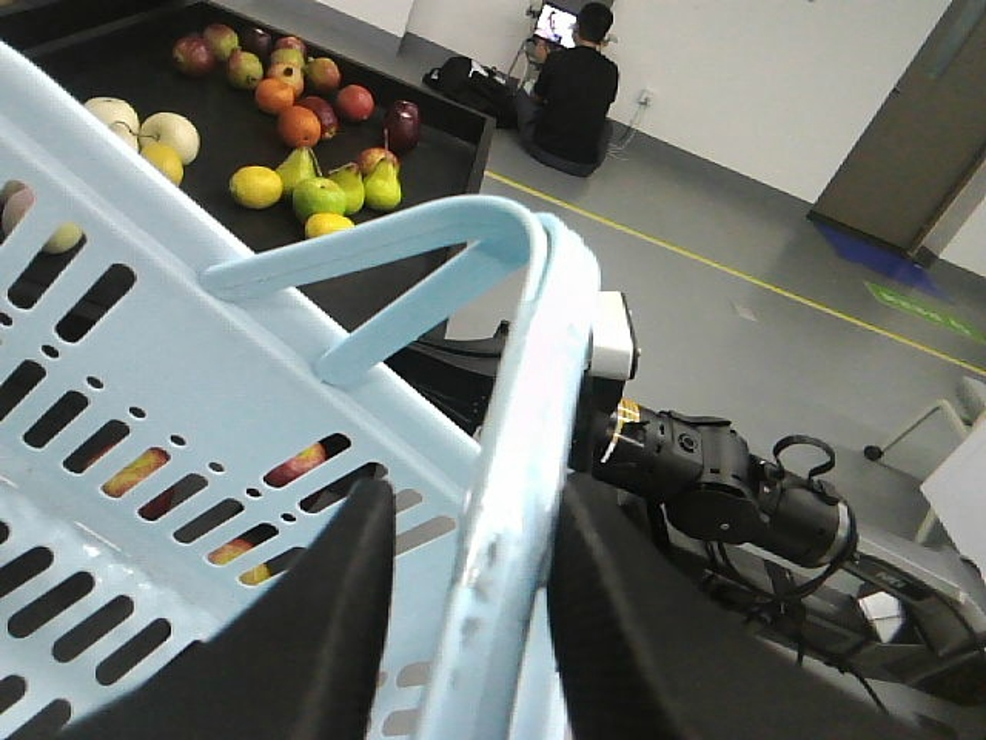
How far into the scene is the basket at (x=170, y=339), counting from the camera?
24.5 centimeters
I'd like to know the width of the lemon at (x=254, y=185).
7.7 centimeters
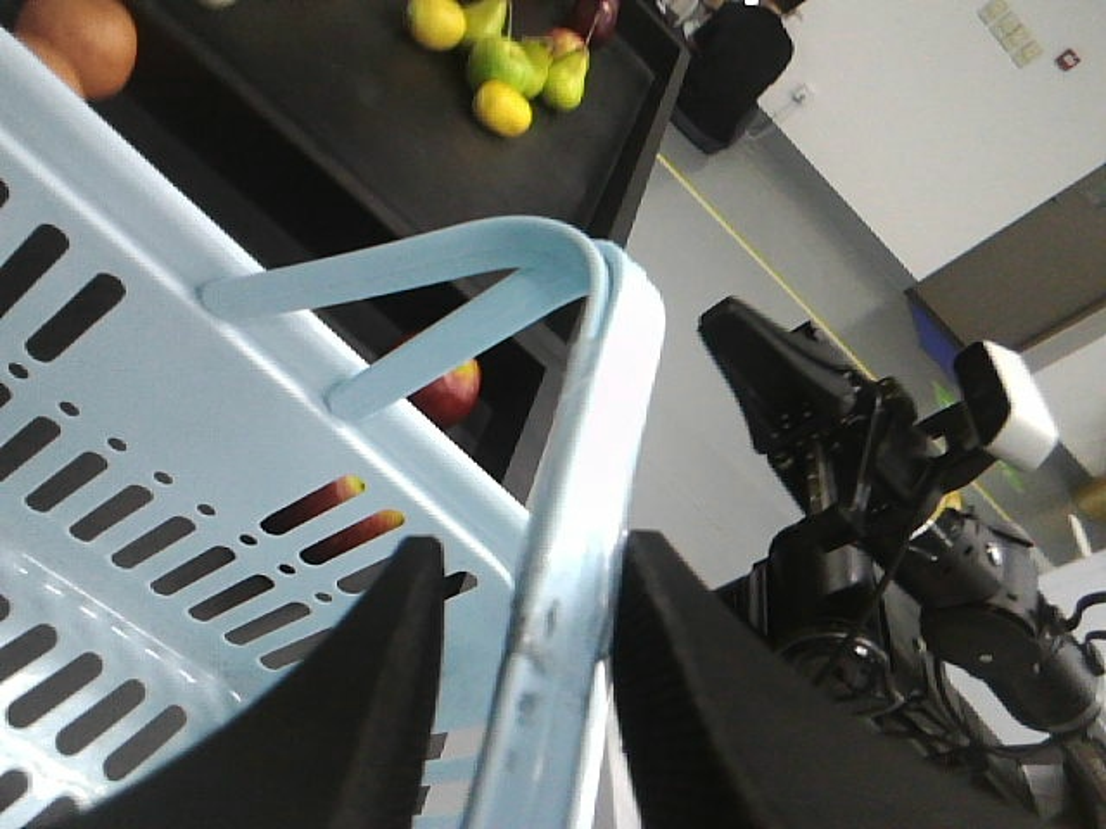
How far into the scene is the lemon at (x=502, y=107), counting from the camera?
104.9 centimeters
